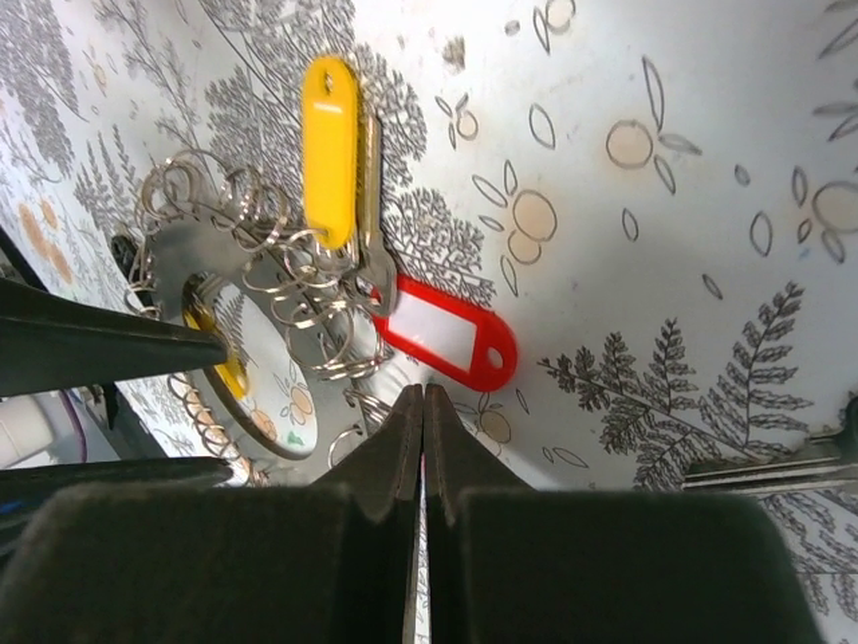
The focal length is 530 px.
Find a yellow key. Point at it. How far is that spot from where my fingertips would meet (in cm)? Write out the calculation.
Where the fingertips would meet: pixel (424, 395), depth ~ 14.9 cm
Yellow key: pixel (329, 99), depth ~ 13.1 cm
Ahead = object depth - fingertip depth = 13.1 - 14.9 = -1.8 cm
Right of the fingertips ~ -2.4 cm
Down from the fingertips ~ -7.6 cm
Total distance = sqrt(ahead**2 + right**2 + down**2) = sqrt((-1.8)**2 + (-2.4)**2 + (-7.6)**2) = 8.2 cm
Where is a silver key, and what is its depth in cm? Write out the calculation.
Position in the image: (377, 271)
Edges: (376, 117), (376, 314)
Size in the image = 314 - 117 = 197 px
Actual size ~ 5.3 cm
Depth = focal length * actual size / size in the image = 530 * 5.3 / 197 = 14.3 cm
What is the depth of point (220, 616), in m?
0.029
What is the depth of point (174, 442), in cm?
34.3
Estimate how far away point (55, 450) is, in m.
0.738
